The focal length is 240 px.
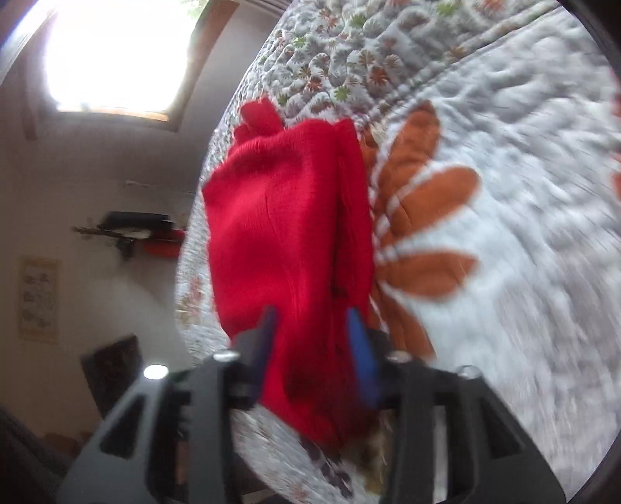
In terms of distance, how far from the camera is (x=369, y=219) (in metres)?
0.140

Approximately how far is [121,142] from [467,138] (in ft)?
8.587

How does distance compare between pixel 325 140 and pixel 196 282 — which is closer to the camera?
pixel 325 140

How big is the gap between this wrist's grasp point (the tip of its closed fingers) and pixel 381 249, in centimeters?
5.6

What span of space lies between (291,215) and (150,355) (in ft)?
8.425

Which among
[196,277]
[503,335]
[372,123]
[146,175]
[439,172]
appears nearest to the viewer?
[503,335]

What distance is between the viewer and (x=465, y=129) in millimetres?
89

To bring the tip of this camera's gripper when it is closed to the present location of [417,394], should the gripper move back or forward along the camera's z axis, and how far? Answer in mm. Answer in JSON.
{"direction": "back", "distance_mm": 74}

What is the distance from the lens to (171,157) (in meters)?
1.991

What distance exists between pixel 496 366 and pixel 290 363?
0.118 meters

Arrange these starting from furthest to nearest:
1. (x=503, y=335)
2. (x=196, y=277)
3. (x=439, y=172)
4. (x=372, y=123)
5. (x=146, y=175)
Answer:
1. (x=146, y=175)
2. (x=196, y=277)
3. (x=372, y=123)
4. (x=439, y=172)
5. (x=503, y=335)

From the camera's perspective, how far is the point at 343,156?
144mm

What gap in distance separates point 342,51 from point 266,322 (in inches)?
6.79

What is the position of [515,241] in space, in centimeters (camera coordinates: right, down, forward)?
(9.1, -0.6, 7.7)

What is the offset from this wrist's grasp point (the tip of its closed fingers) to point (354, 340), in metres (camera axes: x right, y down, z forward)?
(0.017, 0.001, -0.033)

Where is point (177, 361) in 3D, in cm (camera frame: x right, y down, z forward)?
(-140.4, 112.7, 200.9)

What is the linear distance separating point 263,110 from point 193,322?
614 millimetres

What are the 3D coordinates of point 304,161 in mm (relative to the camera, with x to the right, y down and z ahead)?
(-5, -58, 142)

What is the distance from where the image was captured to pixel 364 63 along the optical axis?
0.110 m

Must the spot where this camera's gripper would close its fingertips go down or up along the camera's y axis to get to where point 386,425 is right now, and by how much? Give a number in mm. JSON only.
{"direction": "down", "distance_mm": 75}

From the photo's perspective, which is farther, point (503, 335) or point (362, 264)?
point (362, 264)

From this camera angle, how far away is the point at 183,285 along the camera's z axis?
763mm

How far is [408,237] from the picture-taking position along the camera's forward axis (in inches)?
4.76

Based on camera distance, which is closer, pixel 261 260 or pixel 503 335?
pixel 503 335

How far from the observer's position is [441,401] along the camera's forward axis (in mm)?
60

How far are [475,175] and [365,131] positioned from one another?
2.95 inches

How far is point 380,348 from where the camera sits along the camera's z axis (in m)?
0.082
